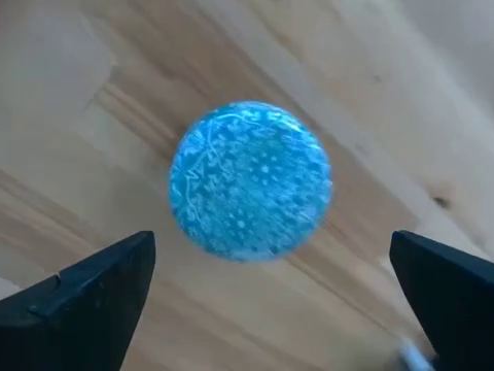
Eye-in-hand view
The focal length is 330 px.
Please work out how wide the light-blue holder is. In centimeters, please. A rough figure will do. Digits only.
6
